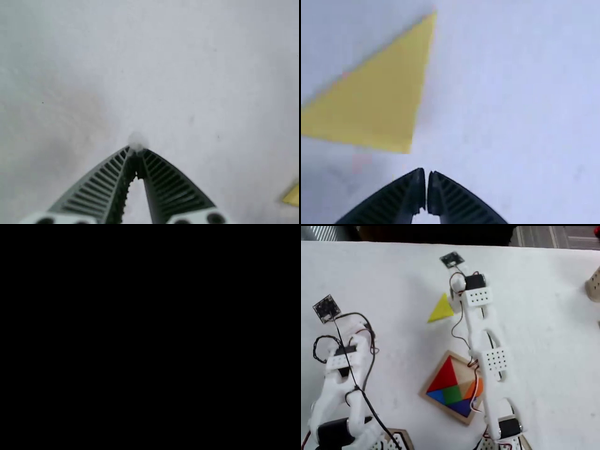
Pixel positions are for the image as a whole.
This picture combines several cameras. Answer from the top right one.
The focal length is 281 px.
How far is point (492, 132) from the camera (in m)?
0.165
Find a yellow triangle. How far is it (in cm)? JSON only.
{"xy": [371, 96], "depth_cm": 15.8}
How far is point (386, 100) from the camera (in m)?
0.159
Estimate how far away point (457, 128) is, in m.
0.162
